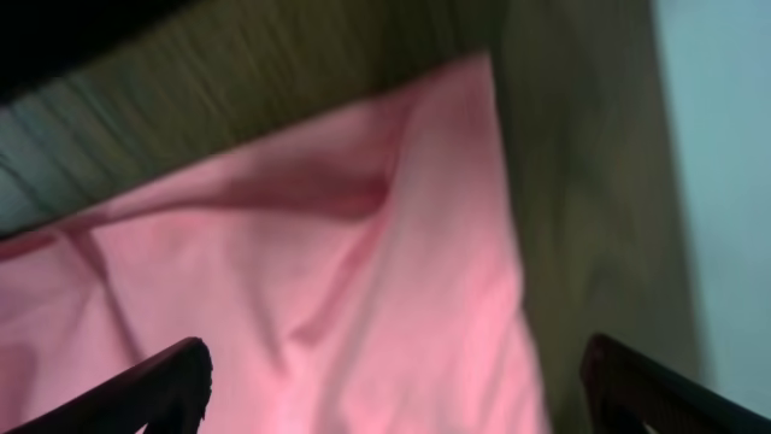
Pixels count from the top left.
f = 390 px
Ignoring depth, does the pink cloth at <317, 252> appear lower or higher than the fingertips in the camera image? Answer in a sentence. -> In the camera image, the pink cloth at <317, 252> appears higher than the fingertips.
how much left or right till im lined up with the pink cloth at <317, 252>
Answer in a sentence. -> The TCP must translate sideways to align with the pink cloth at <317, 252>, by 3.1 centimeters left.
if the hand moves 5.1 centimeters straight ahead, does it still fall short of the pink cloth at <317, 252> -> Yes.
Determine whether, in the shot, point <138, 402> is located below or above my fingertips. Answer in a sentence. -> Point <138, 402> appears below the fingertips in the shot.
